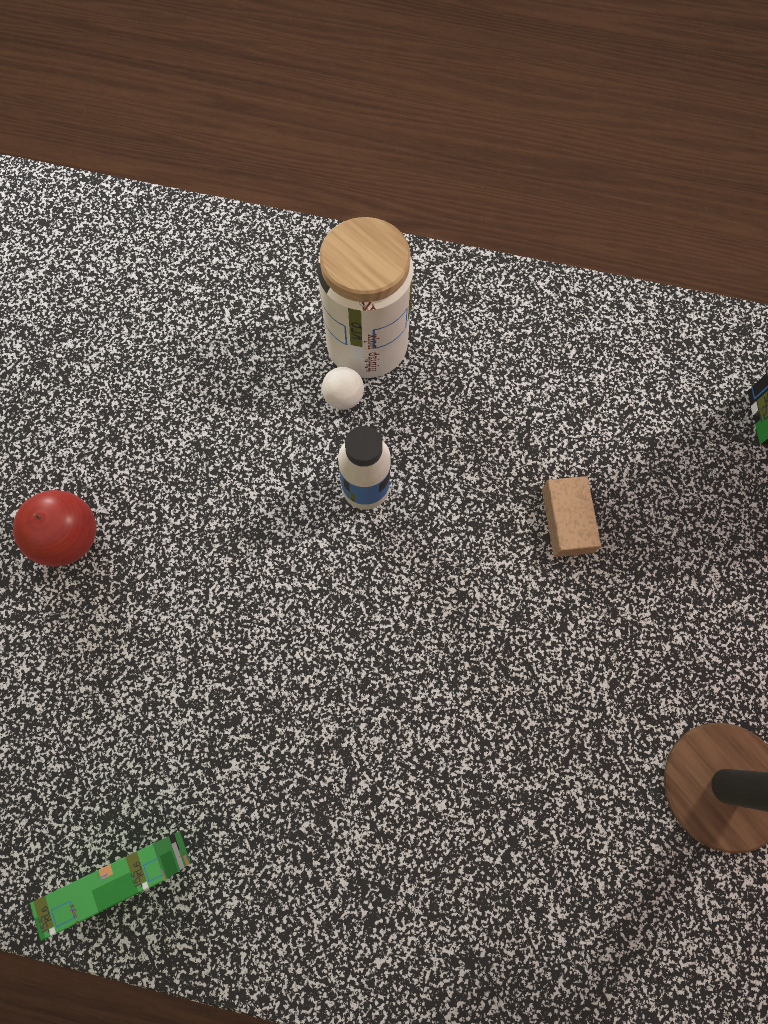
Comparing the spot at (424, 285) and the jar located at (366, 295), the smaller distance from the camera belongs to the jar located at (366, 295).
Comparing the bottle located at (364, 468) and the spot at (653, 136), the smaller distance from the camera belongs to the bottle located at (364, 468).
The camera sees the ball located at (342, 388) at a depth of 26 inches.
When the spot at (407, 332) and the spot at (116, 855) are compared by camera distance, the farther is the spot at (407, 332).
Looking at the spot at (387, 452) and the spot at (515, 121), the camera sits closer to the spot at (387, 452).
